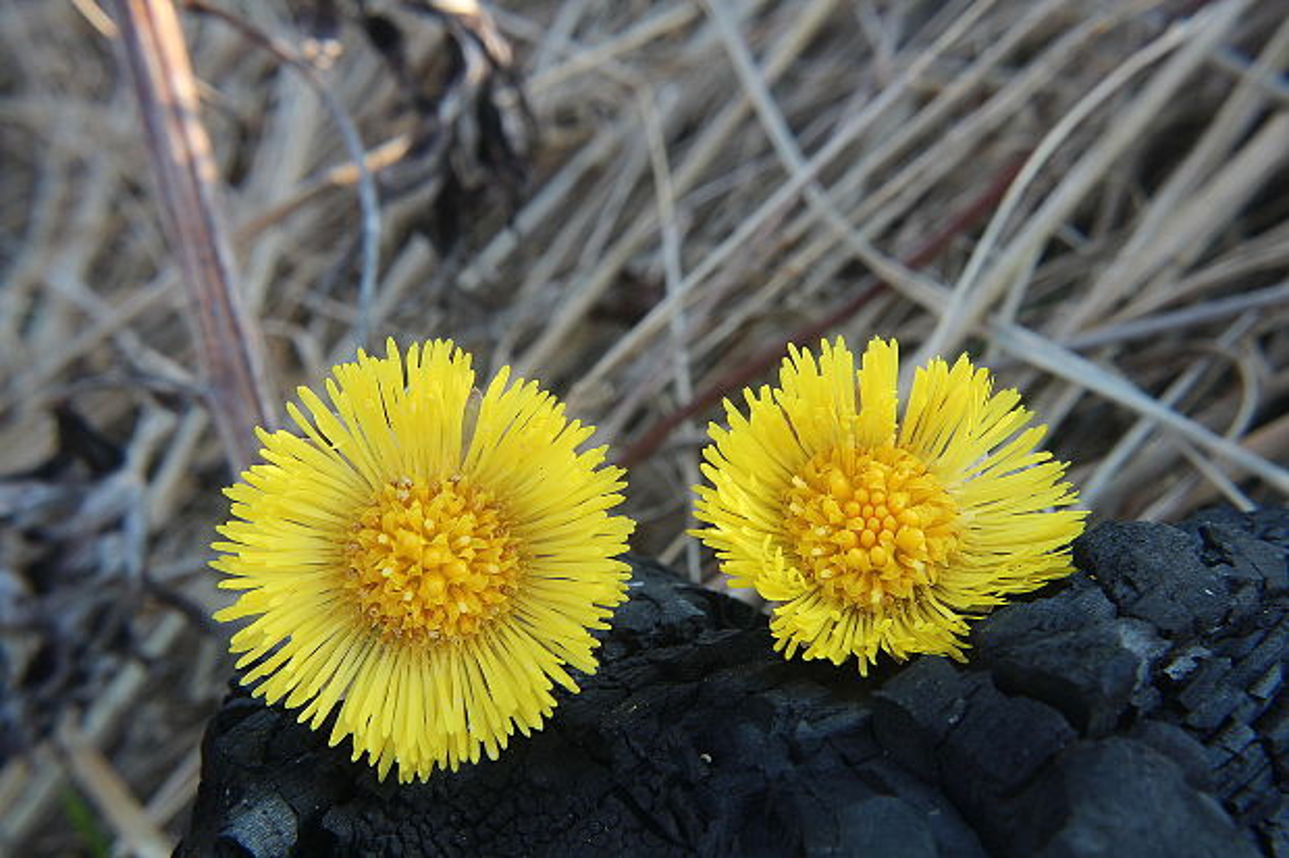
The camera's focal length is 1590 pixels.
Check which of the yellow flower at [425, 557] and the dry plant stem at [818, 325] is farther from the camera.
The dry plant stem.

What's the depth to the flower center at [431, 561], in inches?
4.0in.

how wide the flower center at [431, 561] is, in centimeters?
1.1cm.

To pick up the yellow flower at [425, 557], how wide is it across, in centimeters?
2.7cm.

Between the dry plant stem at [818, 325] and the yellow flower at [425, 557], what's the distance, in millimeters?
60mm.

